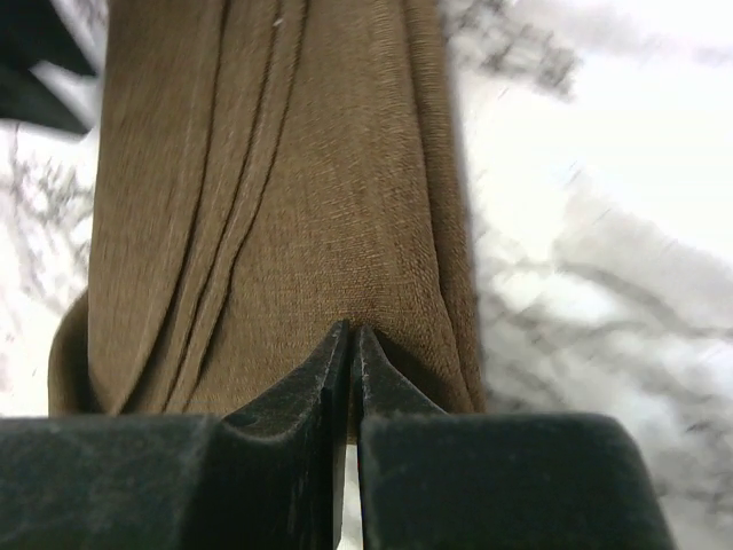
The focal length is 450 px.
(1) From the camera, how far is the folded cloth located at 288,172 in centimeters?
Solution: 16.5
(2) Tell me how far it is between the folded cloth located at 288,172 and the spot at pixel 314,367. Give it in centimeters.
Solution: 8.7
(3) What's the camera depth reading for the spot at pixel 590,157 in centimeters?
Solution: 12.3
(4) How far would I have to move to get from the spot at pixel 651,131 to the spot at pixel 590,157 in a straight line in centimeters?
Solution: 1.5
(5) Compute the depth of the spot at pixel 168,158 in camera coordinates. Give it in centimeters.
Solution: 19.0
